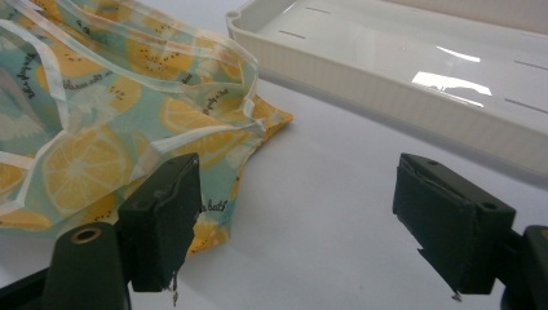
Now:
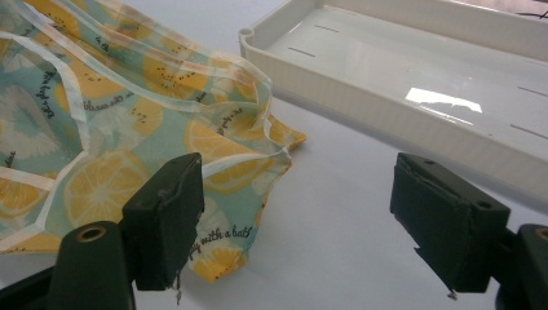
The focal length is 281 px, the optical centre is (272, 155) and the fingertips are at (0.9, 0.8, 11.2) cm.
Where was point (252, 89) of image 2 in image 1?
[238, 70]
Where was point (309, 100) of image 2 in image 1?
[298, 81]
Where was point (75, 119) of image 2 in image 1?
[55, 98]
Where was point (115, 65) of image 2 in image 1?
[99, 48]
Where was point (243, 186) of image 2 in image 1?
[218, 160]
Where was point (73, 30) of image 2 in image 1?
[53, 13]
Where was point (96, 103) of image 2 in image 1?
[75, 83]
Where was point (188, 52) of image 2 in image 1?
[171, 31]
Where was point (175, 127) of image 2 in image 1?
[152, 103]
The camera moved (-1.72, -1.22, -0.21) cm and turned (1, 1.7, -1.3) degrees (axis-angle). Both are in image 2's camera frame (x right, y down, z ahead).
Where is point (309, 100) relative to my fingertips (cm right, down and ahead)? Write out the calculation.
Same point in image 1: (298, 81)
Lens distortion: small
With the camera's turn undone = (298, 81) rotated by (-1, -1.7, 1.3) degrees = (291, 87)
Disparity in x = 291 − 309 = -18 px
Pixels from centre = 291 − 272 = 19 px
Depth = (focal length × move right − pixels from centre × move ahead) / disparity = (281 × (-1.72) − 19 × (-0.21)) / (-18) = (-483.32 − (-3.99)) / (-18) = -479.33 / (-18) = 26.6 cm
Right of the camera = (x − centre x) × depth / focal length = (309 − 272) × 26.6 / 281 = 3.5 cm
Down from the camera = (y − centre y) × depth / focal length = (100 − 155) × 26.6 / 281 = -5.2 cm
From the fingertips = (right, down, depth) − fingertips = (3.5, -5.2, 26.6) − (0.9, 0.8, 11.2) = (2.6, -6.0, 15.4) cm
Between the fingers? no
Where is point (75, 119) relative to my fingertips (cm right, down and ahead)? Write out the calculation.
Same point in image 1: (55, 98)
Lens distortion: small
With the camera's turn undone = (55, 98) rotated by (-1, -1.7, 1.3) degrees = (44, 97)
Disparity in x = 44 − 75 = -31 px
Pixels from centre = 44 − 272 = -228 px
Depth = (focal length × move right − pixels from centre × move ahead) / disparity = (281 × (-1.72) − (-228) × (-0.21)) / (-31) = (-483.32 − 47.88) / (-31) = -531.2 / (-31) = 17.1 cm
Right of the camera = (x − centre x) × depth / focal length = (75 − 272) × 17.1 / 281 = -12.0 cm
Down from the camera = (y − centre y) × depth / focal length = (119 − 155) × 17.1 / 281 = -2.2 cm
From the fingertips = (right, down, depth) − fingertips = (-12.0, -2.2, 17.1) − (0.9, 0.8, 11.2) = (-12.9, -3.0, 5.9) cm
Between the fingers? no
